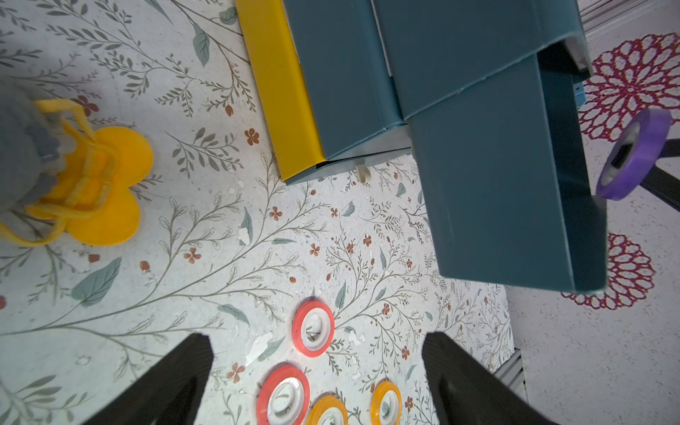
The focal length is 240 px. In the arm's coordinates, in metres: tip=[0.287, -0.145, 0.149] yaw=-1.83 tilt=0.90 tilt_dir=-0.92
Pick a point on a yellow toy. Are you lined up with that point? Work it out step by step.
Yellow toy: at (90, 204)
Spot straight below the gripper: (222, 300)
Offset right in the image ≈ -0.092 m
Offset up in the image ≈ 0.066 m
Image right, in the arm's axes = (cos(yaw), sin(yaw)) = (cos(-1.83), sin(-1.83)) = (-0.256, -0.967)
Image up, in the arm's axes = (-sin(yaw), cos(yaw)) = (0.967, -0.256)
Move = offset right * image right + offset up * image up = -0.092 * (-0.256, -0.967) + 0.066 * (0.967, -0.256) = (0.087, 0.072) m
Goal = tip + move = (0.287, -0.145) + (0.087, 0.072) = (0.374, -0.073) m
Distance to move = sqrt(0.087^2 + 0.072^2) = 0.113 m
Lined up (within 0.02 m)? 0.113 >= 0.02, so no
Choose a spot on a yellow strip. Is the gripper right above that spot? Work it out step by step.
Yellow strip: at (282, 89)
Spot straight below the gripper: (222, 300)
Offset right in the image ≈ 0.025 m
Offset up in the image ≈ 0.175 m
Image right, in the arm's axes = (cos(yaw), sin(yaw)) = (cos(-1.83), sin(-1.83)) = (-0.256, -0.967)
Image up, in the arm's axes = (-sin(yaw), cos(yaw)) = (0.967, -0.256)
Move = offset right * image right + offset up * image up = 0.025 * (-0.256, -0.967) + 0.175 * (0.967, -0.256) = (0.163, -0.069) m
Goal = tip + move = (0.287, -0.145) + (0.163, -0.069) = (0.450, -0.214) m
Distance to move = sqrt(0.163^2 + (-0.069)^2) = 0.177 m
Lined up (within 0.02 m)? 0.177 >= 0.02, so no
